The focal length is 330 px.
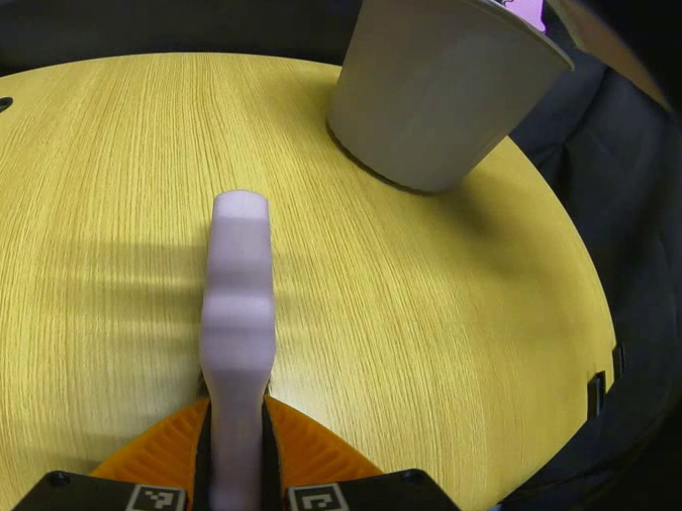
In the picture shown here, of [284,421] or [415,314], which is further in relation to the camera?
[415,314]

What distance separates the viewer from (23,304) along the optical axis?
0.098 meters

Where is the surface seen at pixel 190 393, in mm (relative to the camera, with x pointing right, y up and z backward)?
(-64, -71, -119)

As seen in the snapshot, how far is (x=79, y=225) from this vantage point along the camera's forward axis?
133mm

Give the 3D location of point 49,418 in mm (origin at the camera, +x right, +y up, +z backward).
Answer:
(-124, -87, -80)

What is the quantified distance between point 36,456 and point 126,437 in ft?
0.172

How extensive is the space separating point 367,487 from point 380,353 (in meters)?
0.100

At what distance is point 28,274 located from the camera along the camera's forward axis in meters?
0.107

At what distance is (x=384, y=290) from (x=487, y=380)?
4.24 inches

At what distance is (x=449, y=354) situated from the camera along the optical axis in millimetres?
189

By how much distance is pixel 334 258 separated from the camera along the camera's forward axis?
0.190 m

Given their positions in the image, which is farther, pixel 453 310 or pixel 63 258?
pixel 453 310

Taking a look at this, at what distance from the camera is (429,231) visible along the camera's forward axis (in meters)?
0.239

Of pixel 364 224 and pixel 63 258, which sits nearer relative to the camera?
pixel 63 258

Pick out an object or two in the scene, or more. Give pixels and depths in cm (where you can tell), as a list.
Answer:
- pale lilac broom (237, 326)
- yellow wooden table (22, 306): 9.8 cm

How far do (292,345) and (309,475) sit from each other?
0.258ft

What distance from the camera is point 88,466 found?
0.077 m

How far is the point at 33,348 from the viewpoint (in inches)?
3.62
